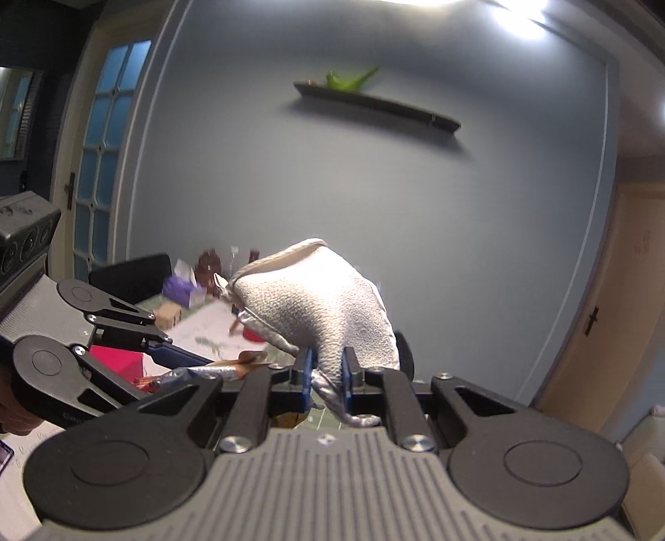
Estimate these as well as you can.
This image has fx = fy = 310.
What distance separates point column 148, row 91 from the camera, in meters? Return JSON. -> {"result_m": 1.143}
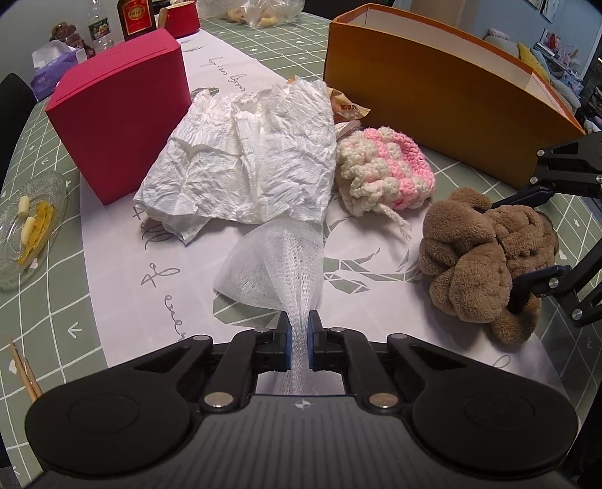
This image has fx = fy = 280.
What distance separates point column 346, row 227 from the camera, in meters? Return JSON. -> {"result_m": 0.218}
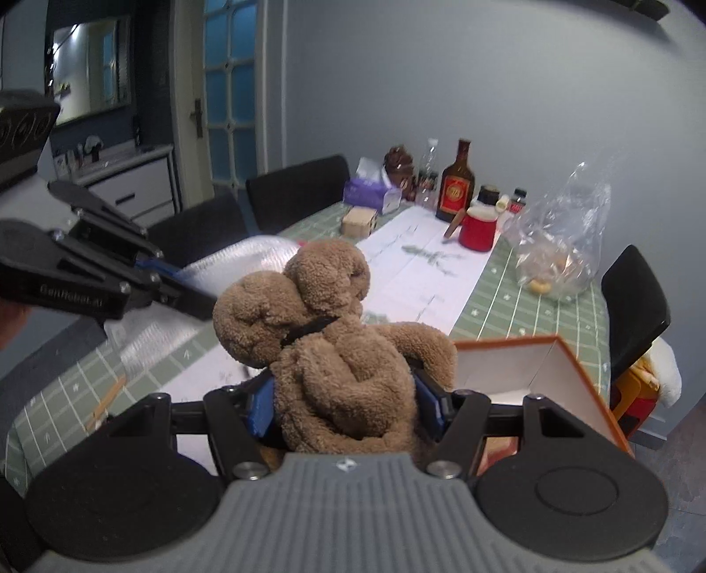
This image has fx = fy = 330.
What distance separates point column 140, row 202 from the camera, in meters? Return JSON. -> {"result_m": 1.661}
